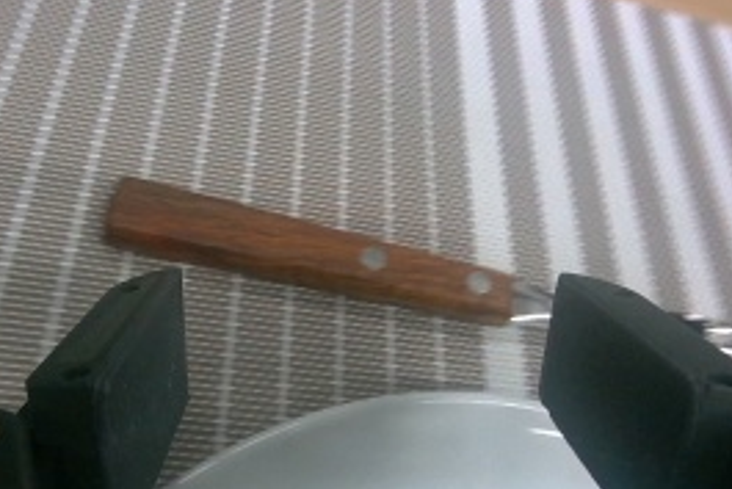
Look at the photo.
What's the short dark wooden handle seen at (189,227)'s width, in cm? 1.5 centimetres
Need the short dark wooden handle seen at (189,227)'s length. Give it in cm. 9.7 centimetres
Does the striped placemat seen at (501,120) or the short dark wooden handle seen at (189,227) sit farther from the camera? the striped placemat
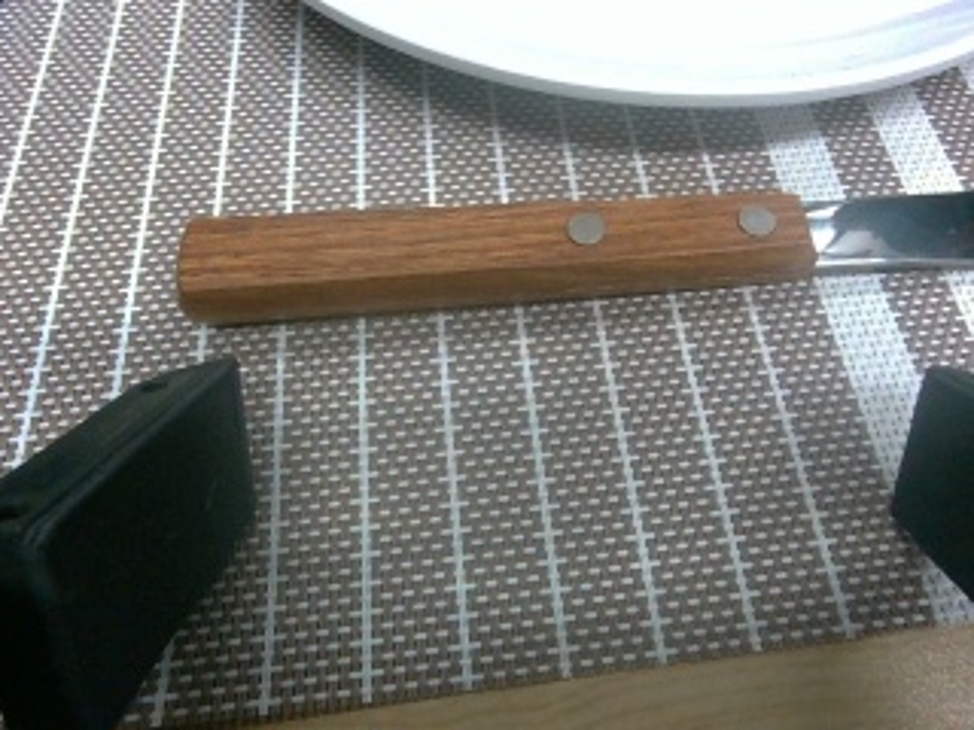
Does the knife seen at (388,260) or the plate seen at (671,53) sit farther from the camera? the plate
